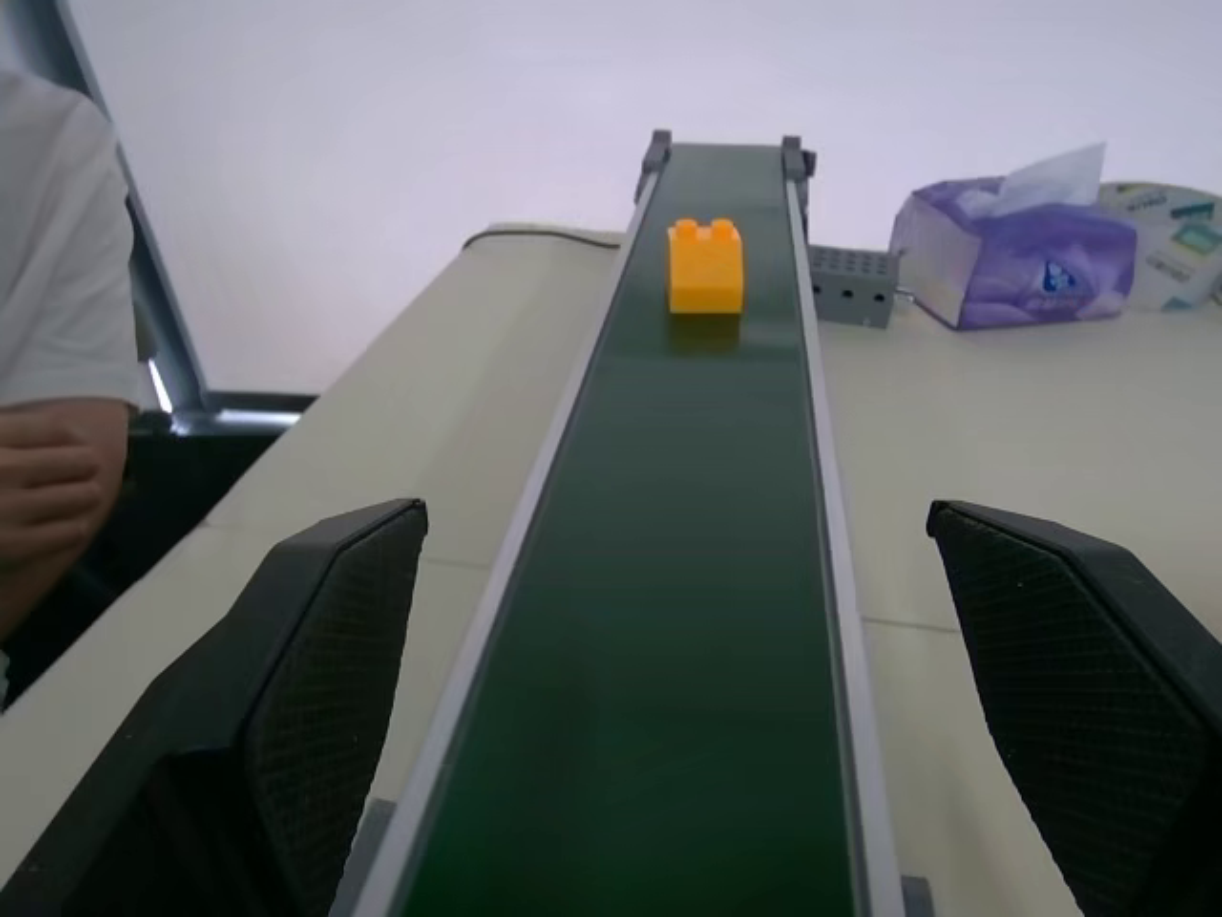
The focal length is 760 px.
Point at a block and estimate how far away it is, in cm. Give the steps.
Position in the image: (707, 253)
Edges: (706, 226), (706, 314)
Size in pixels = 314 - 226 = 88 px
Physical size: about 3.5 cm
Distance from the camera = focal length * physical size / size in pixels = 760 * 3.5 / 88 = 30.2 cm
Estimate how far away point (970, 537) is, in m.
0.09
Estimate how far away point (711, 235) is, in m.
0.30
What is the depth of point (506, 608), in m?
0.18
